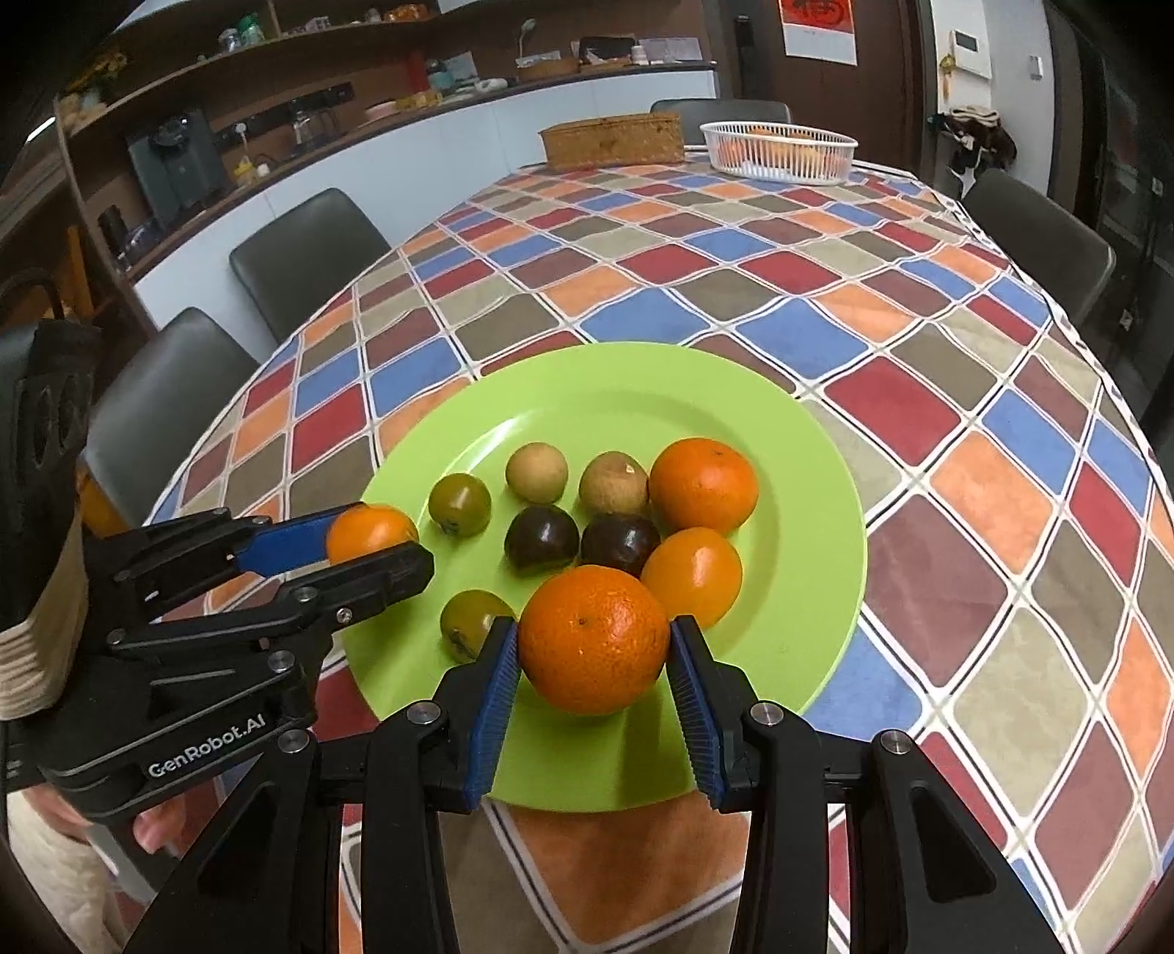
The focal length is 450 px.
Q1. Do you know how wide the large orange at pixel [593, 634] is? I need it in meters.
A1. roughly 0.038 meters

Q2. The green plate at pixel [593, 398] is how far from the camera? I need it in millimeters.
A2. roughly 228 millimeters

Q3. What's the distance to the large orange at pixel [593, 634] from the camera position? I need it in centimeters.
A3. roughly 10.3 centimeters

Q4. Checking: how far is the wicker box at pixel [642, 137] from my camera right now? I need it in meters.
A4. roughly 0.594 meters

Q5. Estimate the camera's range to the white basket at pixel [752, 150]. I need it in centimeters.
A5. roughly 50.3 centimeters

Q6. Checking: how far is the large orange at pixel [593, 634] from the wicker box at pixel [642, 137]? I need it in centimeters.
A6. roughly 83.8 centimeters

